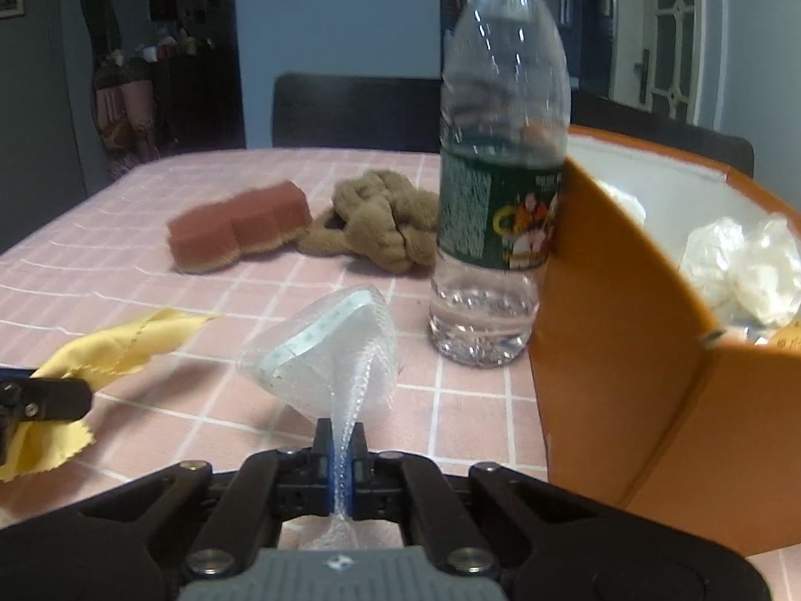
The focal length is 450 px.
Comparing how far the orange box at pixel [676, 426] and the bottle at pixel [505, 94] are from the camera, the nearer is the orange box.
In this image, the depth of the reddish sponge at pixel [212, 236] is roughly 13.1in.
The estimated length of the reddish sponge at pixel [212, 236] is 4.6in.
